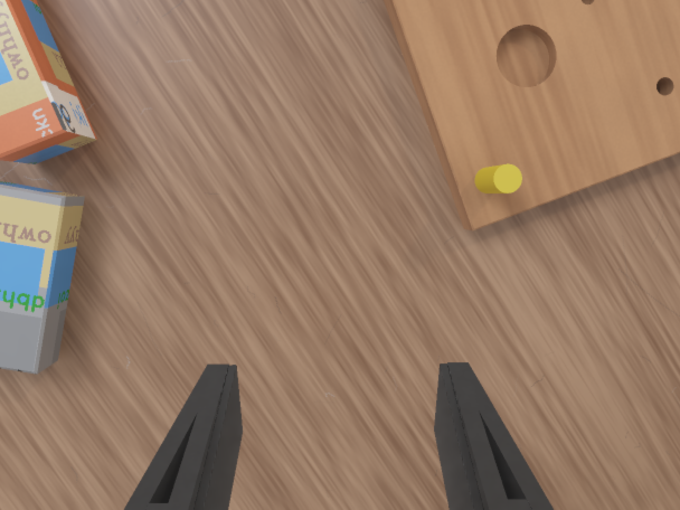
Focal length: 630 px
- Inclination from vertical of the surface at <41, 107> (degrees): 90
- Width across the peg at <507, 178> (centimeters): 0.8
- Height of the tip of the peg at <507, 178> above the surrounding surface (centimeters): 2.0
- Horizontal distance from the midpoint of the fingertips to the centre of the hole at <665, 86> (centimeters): 12.8
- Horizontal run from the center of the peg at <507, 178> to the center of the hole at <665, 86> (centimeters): 6.4
